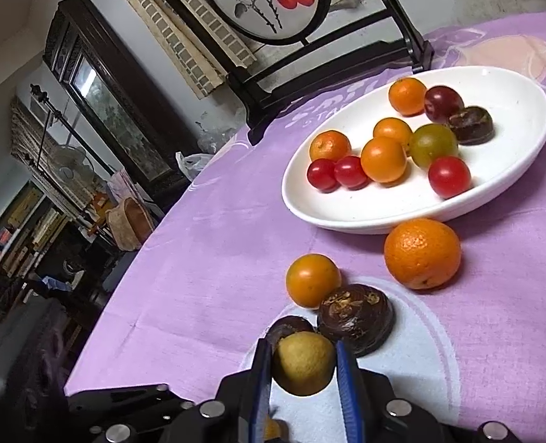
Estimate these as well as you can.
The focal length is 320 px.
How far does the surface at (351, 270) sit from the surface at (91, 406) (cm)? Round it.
It's about 20cm.
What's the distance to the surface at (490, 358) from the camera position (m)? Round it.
Approximately 0.11m.
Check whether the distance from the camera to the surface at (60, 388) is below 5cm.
nope
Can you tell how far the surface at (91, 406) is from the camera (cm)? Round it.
That's 14cm.
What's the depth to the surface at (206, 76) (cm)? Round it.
112cm from the camera.
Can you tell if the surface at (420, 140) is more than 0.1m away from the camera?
yep
